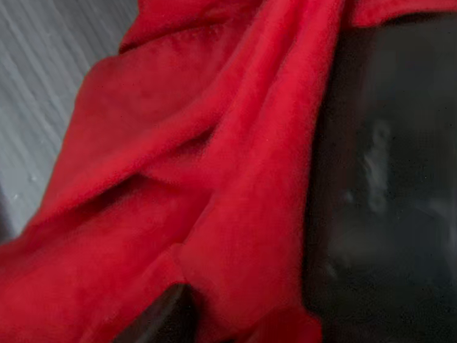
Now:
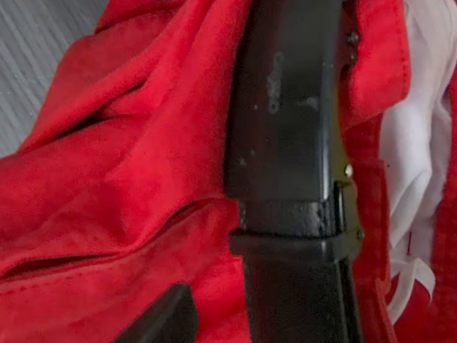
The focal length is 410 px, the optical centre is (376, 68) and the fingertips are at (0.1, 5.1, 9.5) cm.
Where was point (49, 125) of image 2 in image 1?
[74, 193]
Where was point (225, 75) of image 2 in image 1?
[304, 150]
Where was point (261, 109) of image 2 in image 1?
[358, 201]
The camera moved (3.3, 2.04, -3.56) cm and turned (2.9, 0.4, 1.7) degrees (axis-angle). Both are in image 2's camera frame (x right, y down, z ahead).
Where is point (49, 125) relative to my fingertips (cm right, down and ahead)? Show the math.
Match in image 1: (74, 193)
Lens distortion: small
Without the rotation = (74, 193) rotated by (-2.9, -0.4, -1.7) degrees = (68, 226)
Disparity in y = 226 - 125 = 101 px
Pixels from centre = 226 - 68 = 158 px
Depth = (focal length · move down - pixels from centre · move ahead) / disparity = (410 · 2.04 - 158 · (-3.56)) / 101 = (836.4 - (-562.48)) / 101 = 1398.88 / 101 = 13.9 cm
Right of the camera = (x - centre x) · depth / focal length = (49 - 376) · 13.9 / 410 = -11.1 cm
Down from the camera = (y - centre y) · depth / focal length = (125 - 68) · 13.9 / 410 = 1.9 cm
Offset = (right, down, depth) - fingertips = (-11.1, 1.9, 13.9) - (0.1, 5.1, 9.5) = (-11.2, -3.2, 4.4) cm
Would closing now pinch that exact spot? no
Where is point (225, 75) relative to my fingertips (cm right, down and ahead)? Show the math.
Match in image 1: (304, 150)
Lens distortion: small
Without the rotation = (304, 150) rotated by (-2.9, -0.4, -1.7) degrees = (303, 174)
Disparity in y = 174 - 75 = 99 px
Pixels from centre = 174 - 68 = 106 px
Depth = (focal length · move down - pixels from centre · move ahead) / disparity = (410 · 2.04 - 106 · (-3.56)) / 99 = (836.4 - (-377.36)) / 99 = 1213.76 / 99 = 12.3 cm
Right of the camera = (x - centre x) · depth / focal length = (225 - 376) · 12.3 / 410 = -4.5 cm
Down from the camera = (y - centre y) · depth / focal length = (75 - 68) · 12.3 / 410 = 0.2 cm
Offset = (right, down, depth) - fingertips = (-4.5, 0.2, 12.3) - (0.1, 5.1, 9.5) = (-4.6, -4.9, 2.8) cm
Would closing now pinch that exact spot? no
